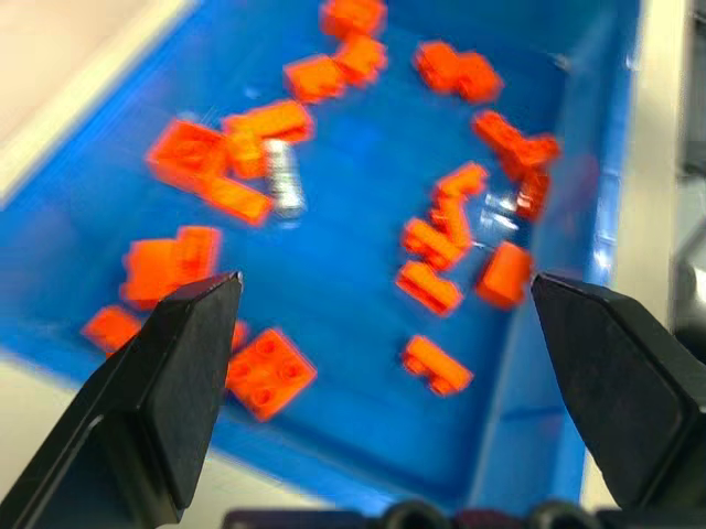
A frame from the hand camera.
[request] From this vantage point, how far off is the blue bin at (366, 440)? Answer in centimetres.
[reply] 19
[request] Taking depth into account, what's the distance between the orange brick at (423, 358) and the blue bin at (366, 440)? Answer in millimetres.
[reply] 44
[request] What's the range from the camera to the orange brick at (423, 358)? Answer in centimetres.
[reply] 20
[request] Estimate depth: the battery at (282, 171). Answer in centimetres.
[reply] 23
